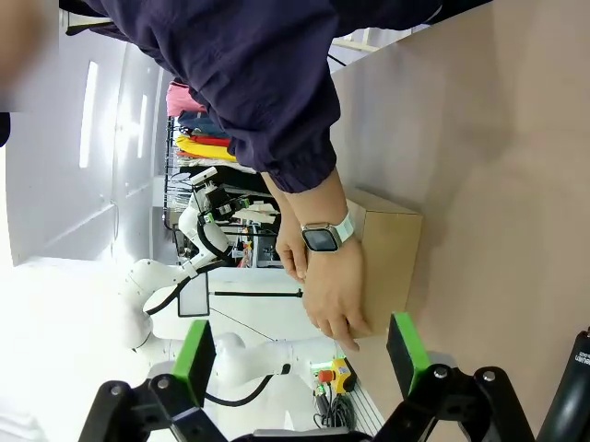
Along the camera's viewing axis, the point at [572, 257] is 0.6 feet out.
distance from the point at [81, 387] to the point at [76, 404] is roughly 0.5 feet
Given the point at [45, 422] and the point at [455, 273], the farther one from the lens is the point at [45, 422].
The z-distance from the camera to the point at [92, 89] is 9.2 feet.
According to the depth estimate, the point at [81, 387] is 5.1 feet from the camera.
